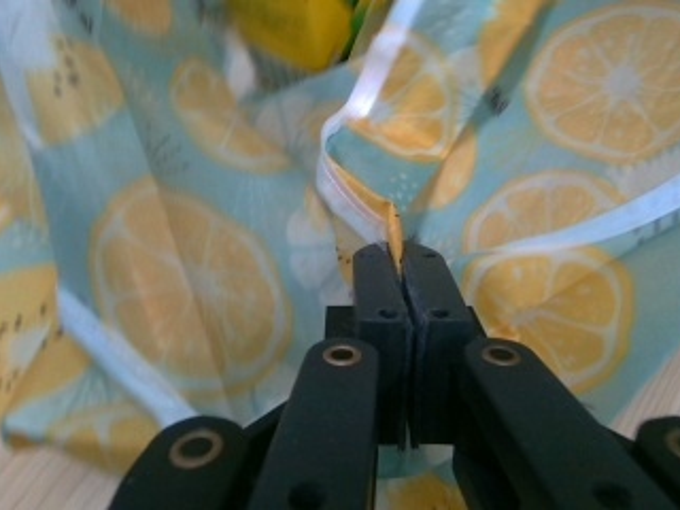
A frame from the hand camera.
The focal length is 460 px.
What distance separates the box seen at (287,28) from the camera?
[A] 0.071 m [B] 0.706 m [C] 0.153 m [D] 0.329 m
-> C
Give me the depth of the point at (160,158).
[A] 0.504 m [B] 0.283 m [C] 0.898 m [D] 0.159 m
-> D
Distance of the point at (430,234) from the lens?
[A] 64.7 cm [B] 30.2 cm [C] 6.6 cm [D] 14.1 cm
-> D
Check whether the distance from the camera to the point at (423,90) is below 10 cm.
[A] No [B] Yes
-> A
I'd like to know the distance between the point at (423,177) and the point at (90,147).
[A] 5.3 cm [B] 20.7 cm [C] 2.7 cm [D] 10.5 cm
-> D
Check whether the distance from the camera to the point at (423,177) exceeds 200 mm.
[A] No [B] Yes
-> A
